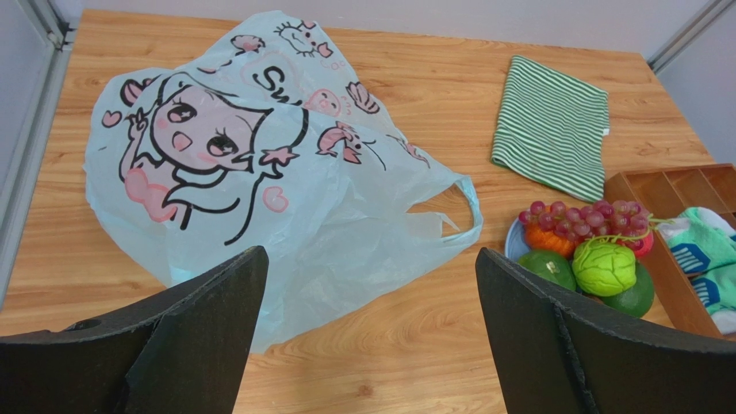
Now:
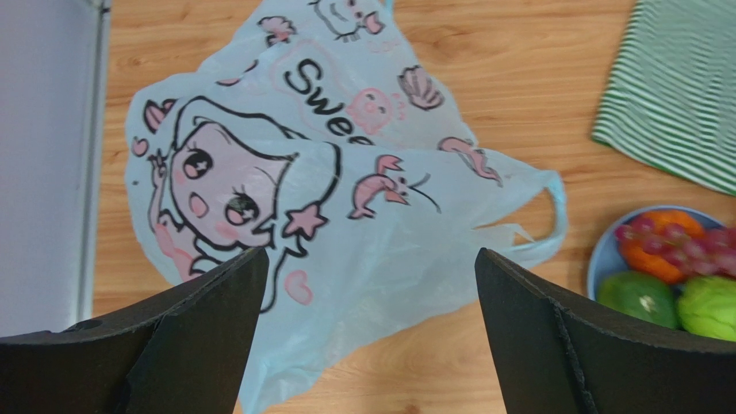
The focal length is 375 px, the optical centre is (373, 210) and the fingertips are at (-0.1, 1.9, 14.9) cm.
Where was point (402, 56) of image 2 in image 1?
[347, 73]
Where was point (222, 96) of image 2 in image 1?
[201, 78]
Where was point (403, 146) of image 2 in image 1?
[354, 124]
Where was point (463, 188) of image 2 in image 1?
[402, 159]
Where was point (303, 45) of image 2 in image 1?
[270, 55]
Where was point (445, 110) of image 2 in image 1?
[382, 116]
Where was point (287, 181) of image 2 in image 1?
[263, 127]
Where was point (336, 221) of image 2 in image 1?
[305, 156]
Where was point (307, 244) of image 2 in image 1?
[282, 168]
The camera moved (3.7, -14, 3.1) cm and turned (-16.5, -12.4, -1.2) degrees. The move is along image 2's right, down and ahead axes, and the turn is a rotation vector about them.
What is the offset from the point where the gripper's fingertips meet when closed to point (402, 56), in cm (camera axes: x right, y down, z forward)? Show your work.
In image 1: (347, 73)
Lens distortion: small
With the camera's turn undone = (347, 73) rotated by (16.5, 12.4, 1.2) degrees = (436, -71)
Disparity in y = -71 - 56 = -127 px
Pixels from centre = -71 - 210 = -281 px
Depth = (focal length · move down - pixels from centre · move ahead) / disparity = (375 · (-14) - (-281) · 3.1) / (-127) = (-5250 - (-871.1)) / (-127) = -4378.9 / (-127) = 34.5 cm
Right of the camera = (x - centre x) · depth / focal length = (402 - 373) · 34.5 / 375 = 2.7 cm
Down from the camera = (y - centre y) · depth / focal length = (56 - 210) · 34.5 / 375 = -14.2 cm
Offset = (right, down, depth) - fingertips = (2.7, -14.2, 34.5) - (-0.1, 1.9, 14.9) = (2.8, -16.1, 19.6) cm
Would the fingertips close on that exact spot? no
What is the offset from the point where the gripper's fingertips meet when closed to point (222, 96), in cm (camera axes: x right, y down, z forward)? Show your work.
In image 1: (201, 78)
Lens distortion: small
With the camera's turn undone = (201, 78) rotated by (16.5, 12.4, 1.2) degrees = (278, -48)
Disparity in y = -48 - 96 = -144 px
Pixels from centre = -48 - 210 = -258 px
Depth = (focal length · move down - pixels from centre · move ahead) / disparity = (375 · (-14) - (-258) · 3.1) / (-144) = (-5250 - (-799.8)) / (-144) = -4450.2 / (-144) = 30.9 cm
Right of the camera = (x - centre x) · depth / focal length = (222 - 373) · 30.9 / 375 = -12.4 cm
Down from the camera = (y - centre y) · depth / focal length = (96 - 210) · 30.9 / 375 = -9.4 cm
Offset = (right, down, depth) - fingertips = (-12.4, -9.4, 30.9) - (-0.1, 1.9, 14.9) = (-12.3, -11.3, 16.0) cm
Would the fingertips close on that exact spot? no
